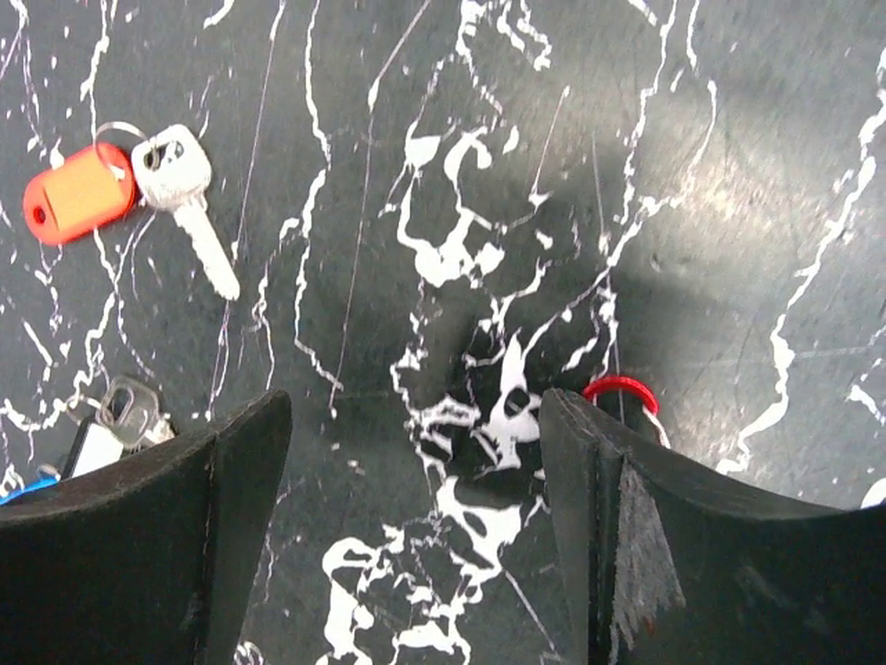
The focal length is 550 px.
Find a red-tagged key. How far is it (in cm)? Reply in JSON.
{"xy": [75, 197], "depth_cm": 17.3}
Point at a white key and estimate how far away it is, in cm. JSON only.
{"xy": [170, 165], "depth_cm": 16.3}
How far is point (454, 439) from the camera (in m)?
0.16
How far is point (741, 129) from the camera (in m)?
0.12
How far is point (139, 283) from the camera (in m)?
0.18
